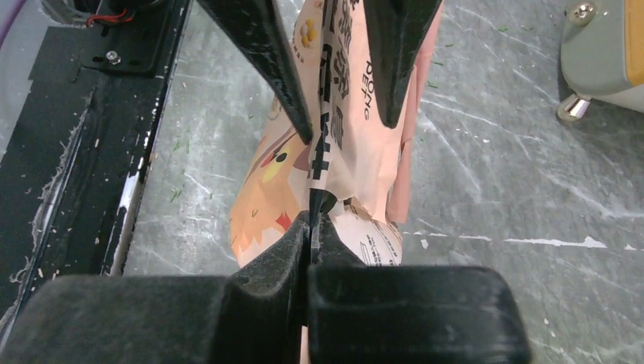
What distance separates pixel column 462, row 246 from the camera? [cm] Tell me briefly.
29.9 cm.
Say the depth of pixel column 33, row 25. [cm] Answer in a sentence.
I'd say 33.4 cm.
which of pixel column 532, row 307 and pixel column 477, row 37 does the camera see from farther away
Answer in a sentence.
I'd go with pixel column 477, row 37.
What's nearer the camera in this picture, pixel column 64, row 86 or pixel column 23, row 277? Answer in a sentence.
Pixel column 23, row 277 is closer.
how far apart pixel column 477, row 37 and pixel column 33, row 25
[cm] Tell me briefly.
Somewhere around 47.8 cm.
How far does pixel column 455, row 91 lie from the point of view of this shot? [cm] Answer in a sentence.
The camera is 35.4 cm from pixel column 455, row 91.
